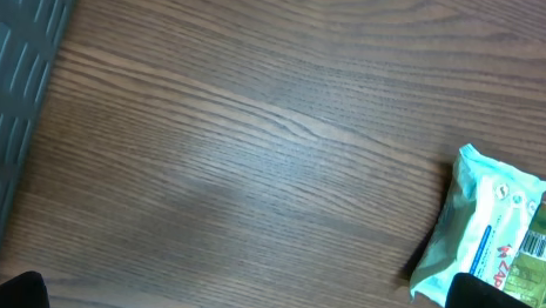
Q1. How much do the fingers need to go left or right to get in line with the long packet at (x=494, y=193)? Use cm.
A1. Right: 18.9 centimetres.

Q2. How far forward until the jaws are level with the long packet at (x=494, y=193)? Use cm.
A2. 17.1 centimetres.

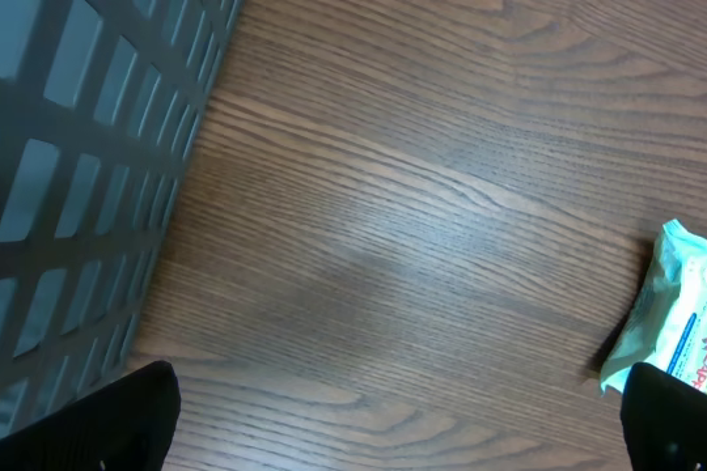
Q3. How much do the fingers need to go left or right to get in line with the green packet at (x=701, y=276)? Use cm.
A3. Right: 20.0 centimetres.

Q4. How far forward until the jaws are level with the green packet at (x=701, y=276)? Use cm.
A4. 16.4 centimetres.

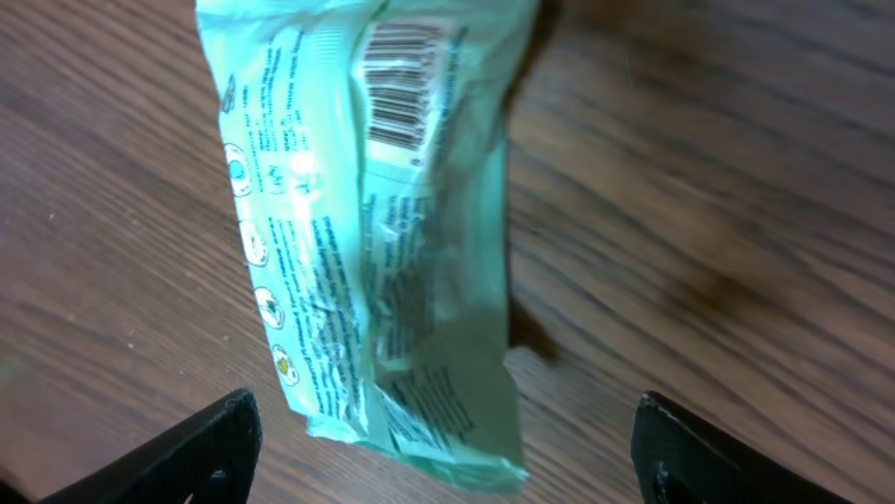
Q5. How much do the fingers need to go left or right to get in line with the green snack packet at (x=361, y=83)? Use cm.
A5. Left: 1.5 centimetres.

Q6. How far forward until the jaws are level with the green snack packet at (x=361, y=83)? Use cm.
A6. 1.5 centimetres.

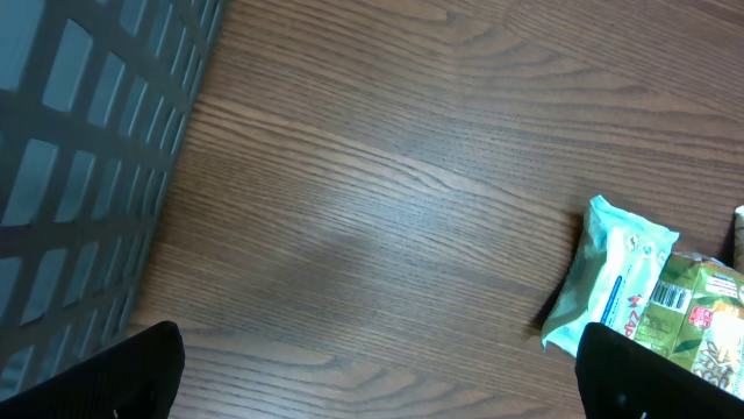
Q7. How much do the fingers need to go left or right to get in line with the green packet at (x=691, y=327)? Use cm.
A7. Right: 24.8 centimetres.

Q8. How far forward until the jaws are level with the green packet at (x=691, y=327)? Use cm.
A8. 15.2 centimetres.

